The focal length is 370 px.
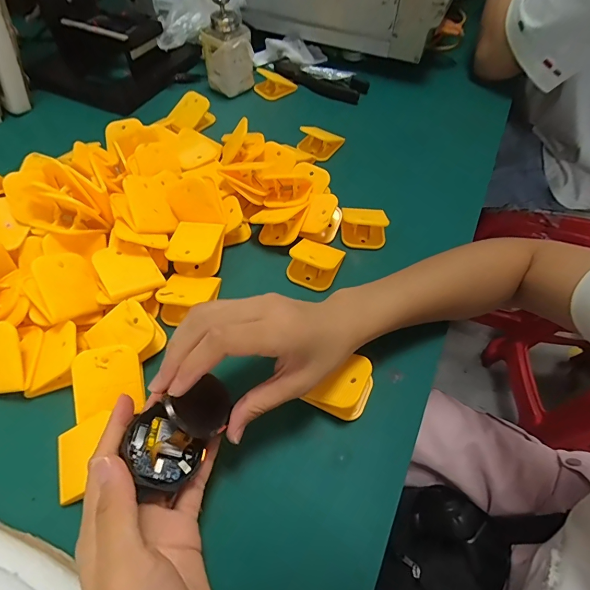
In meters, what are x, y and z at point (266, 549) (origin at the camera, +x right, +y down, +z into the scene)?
(-0.020, 0.173, 0.249)

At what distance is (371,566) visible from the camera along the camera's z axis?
0.248 m

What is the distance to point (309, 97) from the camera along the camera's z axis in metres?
0.587

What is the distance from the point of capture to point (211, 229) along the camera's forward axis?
1.201 feet

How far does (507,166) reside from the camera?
2.343 ft

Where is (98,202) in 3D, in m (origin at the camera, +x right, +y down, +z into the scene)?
(-0.183, -0.086, 0.341)

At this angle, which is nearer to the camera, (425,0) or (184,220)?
(184,220)

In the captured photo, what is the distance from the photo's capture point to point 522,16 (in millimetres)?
444

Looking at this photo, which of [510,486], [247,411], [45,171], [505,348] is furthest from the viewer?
[505,348]

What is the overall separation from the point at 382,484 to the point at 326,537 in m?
0.055

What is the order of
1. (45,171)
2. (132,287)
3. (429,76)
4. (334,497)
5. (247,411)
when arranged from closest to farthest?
(247,411)
(334,497)
(132,287)
(45,171)
(429,76)

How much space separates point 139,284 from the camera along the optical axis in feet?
1.045

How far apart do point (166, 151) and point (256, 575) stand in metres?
0.385

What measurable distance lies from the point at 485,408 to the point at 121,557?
1.123 meters

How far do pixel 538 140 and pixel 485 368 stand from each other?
0.711 m

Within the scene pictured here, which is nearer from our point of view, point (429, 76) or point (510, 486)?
point (510, 486)

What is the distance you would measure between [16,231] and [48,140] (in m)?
0.265

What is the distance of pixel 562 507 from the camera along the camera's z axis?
1.269 feet

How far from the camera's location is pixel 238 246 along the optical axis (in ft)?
1.293

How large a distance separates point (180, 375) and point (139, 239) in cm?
17.2

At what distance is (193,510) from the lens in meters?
0.224

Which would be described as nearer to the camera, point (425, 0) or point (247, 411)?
point (247, 411)

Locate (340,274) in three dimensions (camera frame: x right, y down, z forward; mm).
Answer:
(46, -20, 370)
